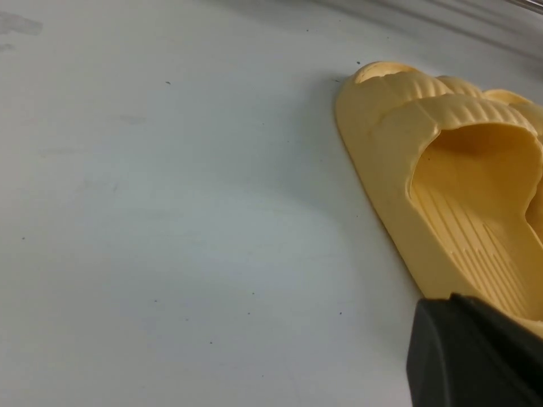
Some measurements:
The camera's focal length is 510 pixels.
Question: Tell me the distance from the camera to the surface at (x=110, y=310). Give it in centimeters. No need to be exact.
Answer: Roughly 21 cm.

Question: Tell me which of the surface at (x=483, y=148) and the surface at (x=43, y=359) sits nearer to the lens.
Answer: It looks like the surface at (x=43, y=359) is nearer.

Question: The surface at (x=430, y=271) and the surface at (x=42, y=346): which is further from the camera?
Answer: The surface at (x=430, y=271) is the farther one.

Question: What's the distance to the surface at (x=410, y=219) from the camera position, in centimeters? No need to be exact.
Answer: Maybe 28 cm.

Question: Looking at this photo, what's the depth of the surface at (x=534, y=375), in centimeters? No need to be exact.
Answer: Around 9 cm.

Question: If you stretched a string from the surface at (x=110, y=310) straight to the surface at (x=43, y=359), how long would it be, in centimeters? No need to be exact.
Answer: It's about 3 cm.

